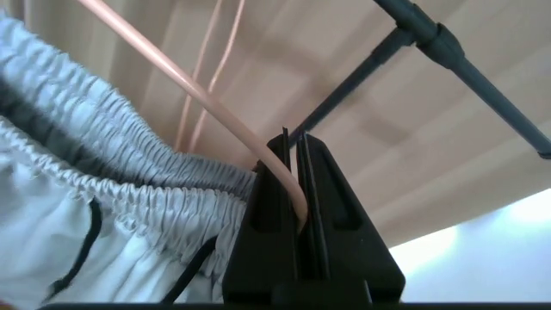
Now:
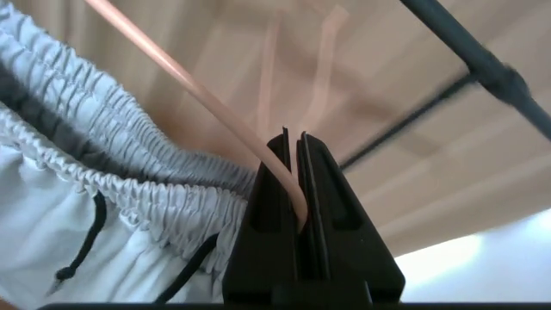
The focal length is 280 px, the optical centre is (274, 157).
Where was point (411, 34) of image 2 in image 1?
[367, 10]
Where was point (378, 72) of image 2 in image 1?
[338, 54]
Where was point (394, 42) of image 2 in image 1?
[351, 20]
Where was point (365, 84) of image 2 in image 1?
[326, 67]
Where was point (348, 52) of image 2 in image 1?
[304, 31]
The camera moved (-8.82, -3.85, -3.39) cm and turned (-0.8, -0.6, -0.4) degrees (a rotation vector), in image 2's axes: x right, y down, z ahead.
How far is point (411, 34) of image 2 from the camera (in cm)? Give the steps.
In image 1: (367, 10)
Lens distortion: small
Corrected for the turn = (367, 10) rotated by (0.8, 0.6, 0.4) degrees = (372, 5)
Shift in x = 372 - 411 = -39 px
Pixels from centre = 372 - 274 = 98 px
Depth = (focal length × move right - pixels from centre × move ahead) / shift = (280 × (-8.82) - 98 × (-3.39)) / (-39) = (-2469.6 - (-332.22)) / (-39) = -2137.38 / (-39) = 54.8 cm
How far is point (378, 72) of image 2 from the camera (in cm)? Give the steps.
In image 1: (338, 54)
Lens distortion: small
Corrected for the turn = (338, 54) rotated by (0.8, 0.6, 0.4) degrees = (342, 50)
Shift in x = 342 - 378 = -36 px
Pixels from centre = 342 - 274 = 68 px
Depth = (focal length × move right - pixels from centre × move ahead) / shift = (280 × (-8.82) - 68 × (-3.39)) / (-36) = (-2469.6 - (-230.52)) / (-36) = -2239.08 / (-36) = 62.2 cm
